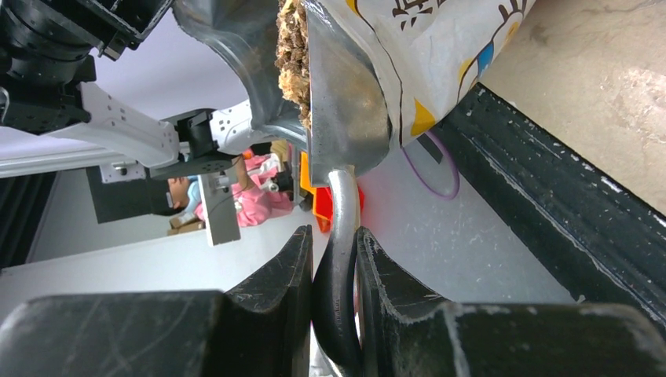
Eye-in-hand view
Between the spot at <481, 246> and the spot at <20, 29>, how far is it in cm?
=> About 49.2 cm.
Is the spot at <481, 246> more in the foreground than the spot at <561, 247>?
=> no
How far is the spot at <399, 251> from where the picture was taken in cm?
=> The spot at <399, 251> sits about 66.6 cm away.
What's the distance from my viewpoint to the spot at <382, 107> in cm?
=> About 15.3 cm.
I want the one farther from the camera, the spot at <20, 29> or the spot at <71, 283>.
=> The farther one is the spot at <71, 283>.
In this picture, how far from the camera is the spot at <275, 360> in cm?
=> 6.6 cm, roughly.
